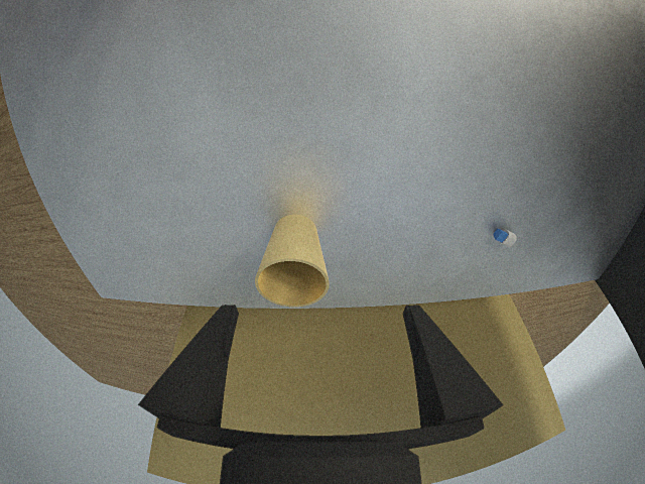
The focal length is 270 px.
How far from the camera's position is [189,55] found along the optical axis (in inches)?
7.30

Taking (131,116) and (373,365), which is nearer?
(131,116)

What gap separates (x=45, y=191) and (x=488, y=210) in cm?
62.3

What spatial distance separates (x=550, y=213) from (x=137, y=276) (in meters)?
0.648

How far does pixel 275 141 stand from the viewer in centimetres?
24.8

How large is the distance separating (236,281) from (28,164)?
379 millimetres

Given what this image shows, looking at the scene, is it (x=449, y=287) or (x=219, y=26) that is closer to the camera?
(x=219, y=26)

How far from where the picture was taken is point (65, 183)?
25.0 cm

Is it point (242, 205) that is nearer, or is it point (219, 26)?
point (219, 26)

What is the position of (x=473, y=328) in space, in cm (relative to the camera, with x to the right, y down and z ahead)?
(49.0, 28.0, 77.1)

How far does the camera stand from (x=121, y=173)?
255mm

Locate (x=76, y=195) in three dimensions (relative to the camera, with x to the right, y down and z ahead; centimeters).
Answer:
(-33.7, -6.4, 26.4)

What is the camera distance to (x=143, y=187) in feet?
0.884

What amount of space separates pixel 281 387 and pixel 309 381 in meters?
0.076

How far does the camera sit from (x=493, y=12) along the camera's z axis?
15.6 centimetres

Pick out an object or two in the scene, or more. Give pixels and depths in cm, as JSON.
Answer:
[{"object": "cup", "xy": [293, 275], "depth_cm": 30.6}, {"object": "plug", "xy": [505, 237], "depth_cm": 32.0}]

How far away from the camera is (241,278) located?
0.373 metres

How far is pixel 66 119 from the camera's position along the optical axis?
0.198 metres
